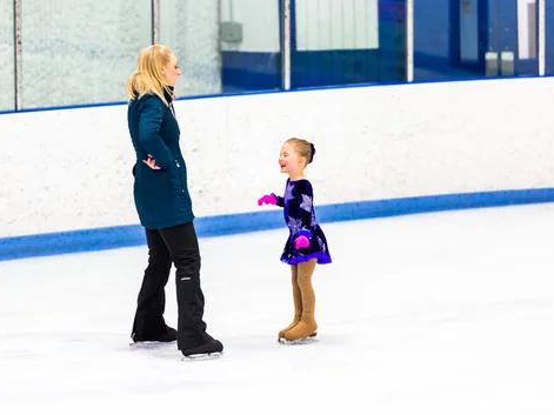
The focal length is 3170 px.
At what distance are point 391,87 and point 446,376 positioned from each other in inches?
394

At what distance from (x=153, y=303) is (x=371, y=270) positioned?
4.08 meters

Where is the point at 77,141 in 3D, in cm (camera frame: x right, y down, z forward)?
(-116, -38, 1837)

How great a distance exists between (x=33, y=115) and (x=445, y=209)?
4763 mm

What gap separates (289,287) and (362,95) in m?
5.45

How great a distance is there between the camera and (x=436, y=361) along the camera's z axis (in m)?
12.3

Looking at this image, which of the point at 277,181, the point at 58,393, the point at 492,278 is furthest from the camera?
the point at 277,181

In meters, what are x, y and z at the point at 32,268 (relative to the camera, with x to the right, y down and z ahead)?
(-1.34, 0.34, 17.37)

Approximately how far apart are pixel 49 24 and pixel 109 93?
2.53ft

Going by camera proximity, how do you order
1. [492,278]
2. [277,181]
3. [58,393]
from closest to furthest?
[58,393] → [492,278] → [277,181]

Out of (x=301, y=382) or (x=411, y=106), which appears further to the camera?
(x=411, y=106)

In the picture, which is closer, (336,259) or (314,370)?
(314,370)

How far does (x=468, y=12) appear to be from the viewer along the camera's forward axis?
74.8 ft

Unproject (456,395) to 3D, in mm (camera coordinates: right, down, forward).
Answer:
(627, 656, 11052)

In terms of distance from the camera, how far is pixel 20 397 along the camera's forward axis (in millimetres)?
11210

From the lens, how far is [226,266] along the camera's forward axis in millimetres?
17469

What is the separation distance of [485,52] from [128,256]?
5.55 m

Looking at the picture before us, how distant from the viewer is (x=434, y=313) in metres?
14.4

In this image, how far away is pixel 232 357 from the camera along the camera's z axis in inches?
494

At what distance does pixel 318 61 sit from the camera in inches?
844

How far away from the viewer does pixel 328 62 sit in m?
21.5

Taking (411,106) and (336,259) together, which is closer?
(336,259)

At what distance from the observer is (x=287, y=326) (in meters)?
13.7
